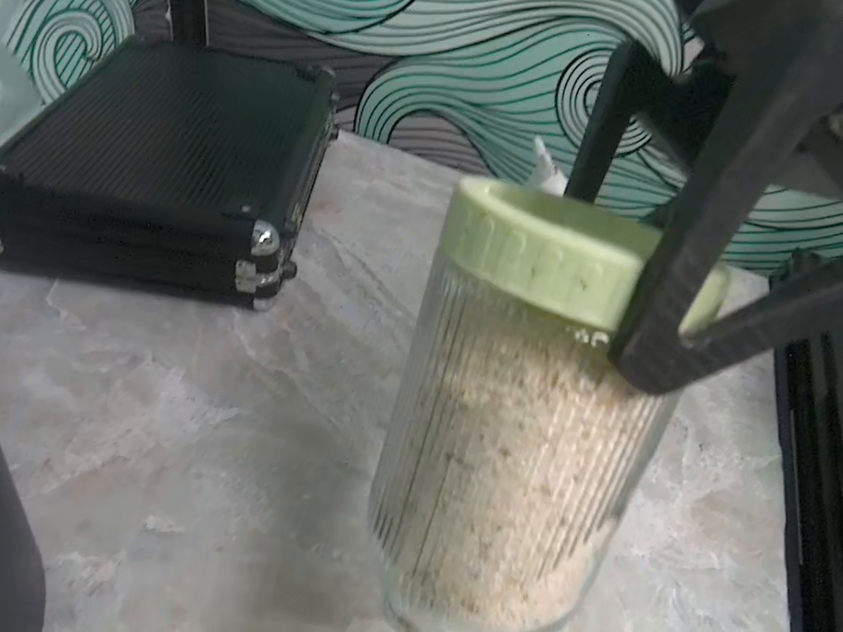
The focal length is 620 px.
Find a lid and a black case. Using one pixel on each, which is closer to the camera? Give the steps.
Lid: at (543, 246), depth ≈ 13.9 cm
Black case: at (154, 183), depth ≈ 43.6 cm
Depths: 13.9 < 43.6
Closer to the camera: lid
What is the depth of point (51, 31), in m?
0.616
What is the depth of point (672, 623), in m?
0.332
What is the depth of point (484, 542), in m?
0.170
